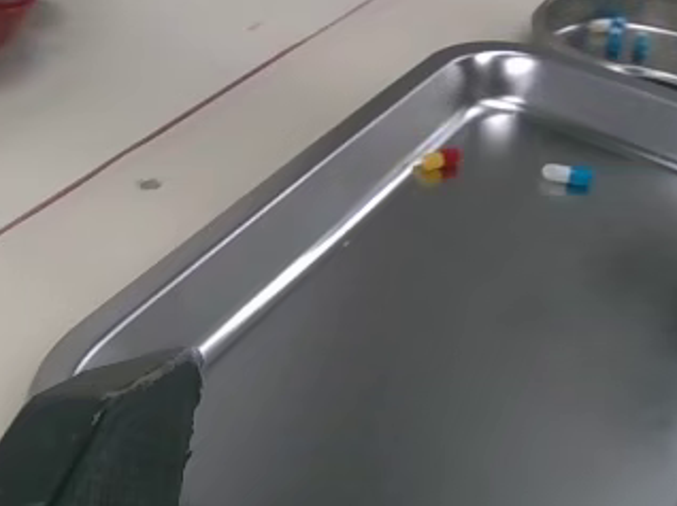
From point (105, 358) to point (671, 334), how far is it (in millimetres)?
196

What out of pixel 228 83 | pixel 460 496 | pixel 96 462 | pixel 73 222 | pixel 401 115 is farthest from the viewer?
pixel 228 83

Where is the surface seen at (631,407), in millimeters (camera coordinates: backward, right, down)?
(-271, 99, 52)

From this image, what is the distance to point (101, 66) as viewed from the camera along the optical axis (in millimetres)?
431

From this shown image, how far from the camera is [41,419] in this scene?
0.076 meters

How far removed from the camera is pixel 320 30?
0.465 metres

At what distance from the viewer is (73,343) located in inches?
10.21

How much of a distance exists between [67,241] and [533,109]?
0.732 feet

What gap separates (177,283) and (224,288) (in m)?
0.020

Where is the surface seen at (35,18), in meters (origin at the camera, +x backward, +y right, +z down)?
(-0.469, -0.161, -0.125)

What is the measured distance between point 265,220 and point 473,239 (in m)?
0.086

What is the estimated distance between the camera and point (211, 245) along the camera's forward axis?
0.295 meters

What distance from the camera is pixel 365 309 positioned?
1.006 feet

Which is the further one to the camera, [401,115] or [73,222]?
[401,115]

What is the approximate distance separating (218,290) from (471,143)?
15.6 centimetres

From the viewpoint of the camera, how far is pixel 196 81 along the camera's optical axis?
420 mm

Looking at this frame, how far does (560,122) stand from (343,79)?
11.0 cm

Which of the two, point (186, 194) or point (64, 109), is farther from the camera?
point (64, 109)

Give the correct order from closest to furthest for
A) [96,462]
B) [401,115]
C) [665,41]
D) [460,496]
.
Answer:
[96,462], [460,496], [401,115], [665,41]

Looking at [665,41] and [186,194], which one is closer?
[186,194]

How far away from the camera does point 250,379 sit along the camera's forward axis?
280 millimetres

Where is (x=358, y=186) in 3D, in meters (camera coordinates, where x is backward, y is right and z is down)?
(-0.351, 0.009, -0.027)

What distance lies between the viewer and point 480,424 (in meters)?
0.266
